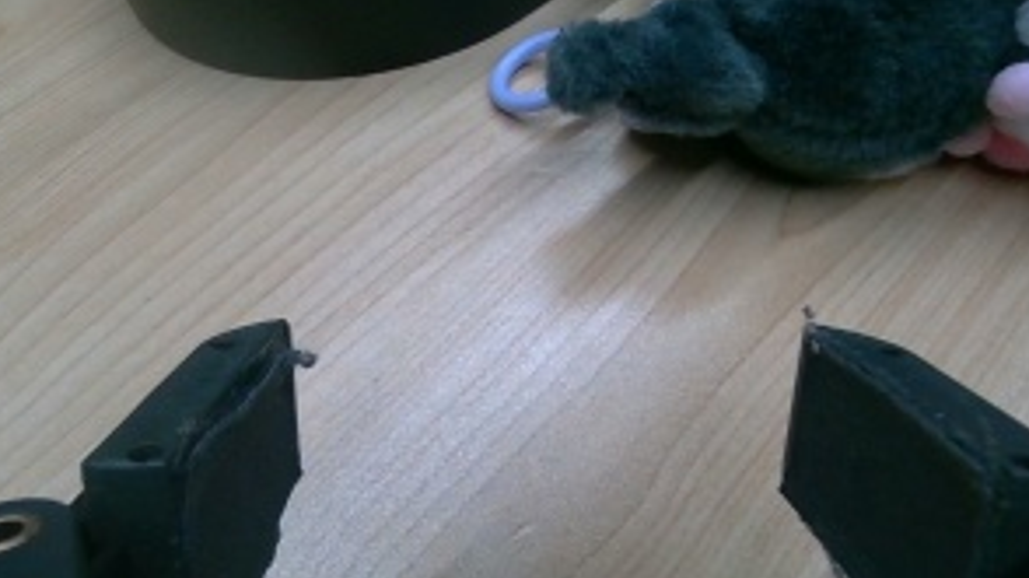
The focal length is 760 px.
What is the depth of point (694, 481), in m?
0.132
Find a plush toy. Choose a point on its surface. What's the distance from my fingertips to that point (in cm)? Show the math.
Where the fingertips would meet: at (538, 373), depth ≈ 11.2 cm
Plush toy: at (838, 50), depth ≈ 13.8 cm
Forward = object depth − fingertip depth = 13.8 − 11.2 = 2.6 cm
Right of the fingertips ≈ 5.8 cm
Down from the fingertips ≈ -5.7 cm
Total distance = √(forward² + right² + down²) = √(2.6² + 5.8² + (-5.7)²) = 8.5 cm
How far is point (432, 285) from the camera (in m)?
0.161
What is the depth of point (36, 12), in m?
0.234
